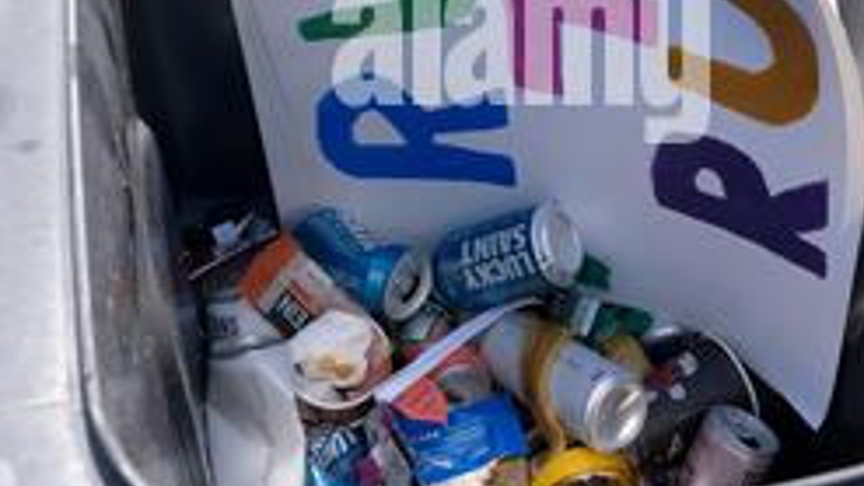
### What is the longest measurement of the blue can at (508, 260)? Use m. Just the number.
0.11

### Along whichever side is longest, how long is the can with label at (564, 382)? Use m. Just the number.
0.12

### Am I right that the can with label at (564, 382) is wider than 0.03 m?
Yes

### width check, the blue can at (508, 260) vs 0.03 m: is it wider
Yes

